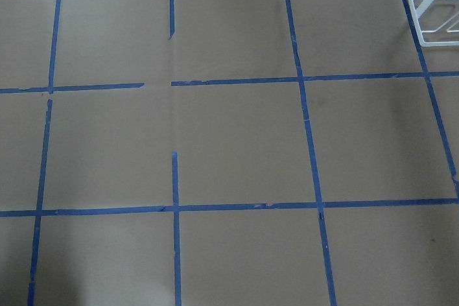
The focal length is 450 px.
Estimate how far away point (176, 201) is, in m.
0.79
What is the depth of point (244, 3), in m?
0.95
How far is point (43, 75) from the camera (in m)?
0.91
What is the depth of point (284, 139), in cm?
82.7
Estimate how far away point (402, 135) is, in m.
0.82
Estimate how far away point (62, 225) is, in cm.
78.1
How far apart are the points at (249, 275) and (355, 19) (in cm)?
54.2
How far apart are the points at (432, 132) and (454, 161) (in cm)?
5.9
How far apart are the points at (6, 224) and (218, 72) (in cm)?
47.8
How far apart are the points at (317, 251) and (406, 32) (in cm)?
47.3
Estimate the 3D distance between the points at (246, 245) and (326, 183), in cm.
17.9
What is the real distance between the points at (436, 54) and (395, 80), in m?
0.10
